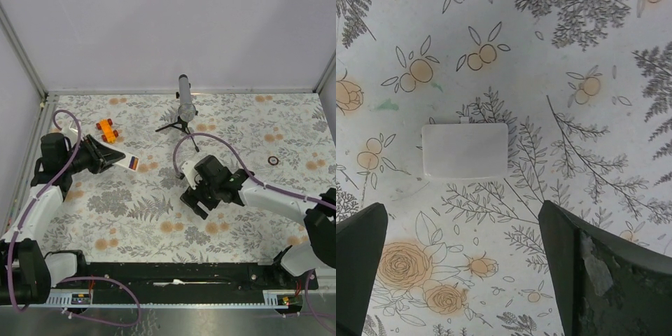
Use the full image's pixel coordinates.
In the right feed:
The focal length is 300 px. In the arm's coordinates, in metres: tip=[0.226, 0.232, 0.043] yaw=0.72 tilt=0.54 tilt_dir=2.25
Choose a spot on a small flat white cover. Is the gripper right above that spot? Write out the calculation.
Small flat white cover: at (464, 150)
Spot straight below the gripper: (461, 182)
Error right in the picture ≈ 0.001 m
Error up in the picture ≈ 0.021 m
Picture right, in the arm's axes = (cos(yaw), sin(yaw)) = (cos(0.72), sin(0.72)) = (0.752, 0.659)
Picture up, in the arm's axes = (-sin(yaw), cos(yaw)) = (-0.659, 0.752)
Move = error right × picture right + error up × picture up = 0.001 × (0.752, 0.659) + 0.021 × (-0.659, 0.752) = (-0.013, 0.016) m
Goal = tip + move = (0.226, 0.232) + (-0.013, 0.016) = (0.213, 0.248) m
Distance to move = √((-0.013)² + 0.016²) = 0.021 m
Lined up (within 0.02 m)? 0.021 ≥ 0.02, so no
